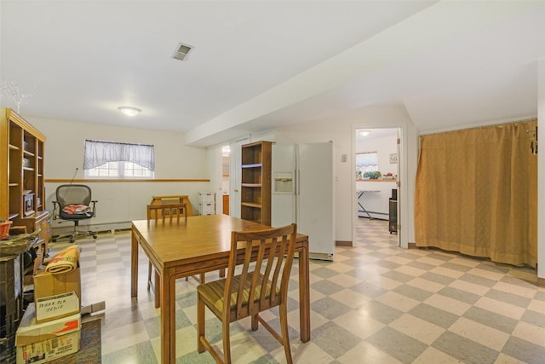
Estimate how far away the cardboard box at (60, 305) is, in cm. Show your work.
Opposite edges: (35, 310), (80, 301)
Actual size: about 30.2 cm
Apparent size = sqrt((80 - 35)^2 + (310 - 301)^2) = 46 px
Focal length: about 250 px
Depth = focal length * actual size / apparent size = 250 * 30.2 / 46 = 164.1 cm
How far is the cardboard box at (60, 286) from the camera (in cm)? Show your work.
Opposite edges: (33, 285), (81, 285)
Actual size: about 31.6 cm
Apparent size = 81 - 33 = 48 px
Depth = focal length * actual size / apparent size = 250 * 31.6 / 48 = 164.6 cm
